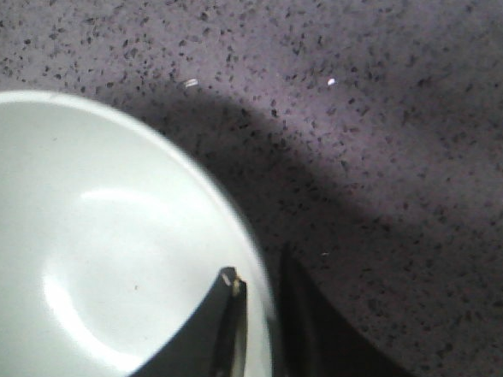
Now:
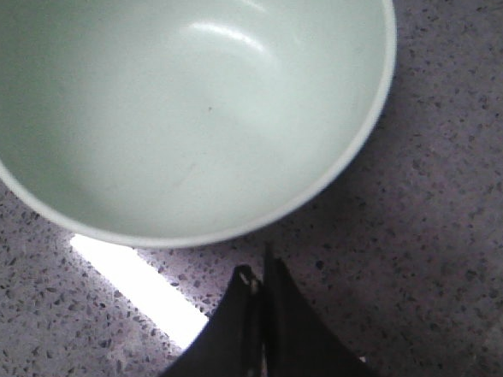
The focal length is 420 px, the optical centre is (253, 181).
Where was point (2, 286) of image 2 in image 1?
out of view
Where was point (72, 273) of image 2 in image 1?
out of view
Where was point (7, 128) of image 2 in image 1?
out of view
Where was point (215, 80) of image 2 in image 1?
[126, 262]
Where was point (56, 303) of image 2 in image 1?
out of view
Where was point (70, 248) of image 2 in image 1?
out of view
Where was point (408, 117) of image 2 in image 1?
[353, 249]
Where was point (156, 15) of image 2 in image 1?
[32, 216]
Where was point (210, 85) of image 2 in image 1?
[123, 269]
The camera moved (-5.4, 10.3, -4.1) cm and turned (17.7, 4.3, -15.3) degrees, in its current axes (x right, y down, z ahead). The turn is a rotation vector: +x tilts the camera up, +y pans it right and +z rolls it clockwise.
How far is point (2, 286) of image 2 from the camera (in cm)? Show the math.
Match in image 1: out of view, so can't triangulate
Depth ≈ 16.9 cm
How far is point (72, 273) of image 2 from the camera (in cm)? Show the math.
Match in image 1: out of view, so can't triangulate
Depth ≈ 16.8 cm
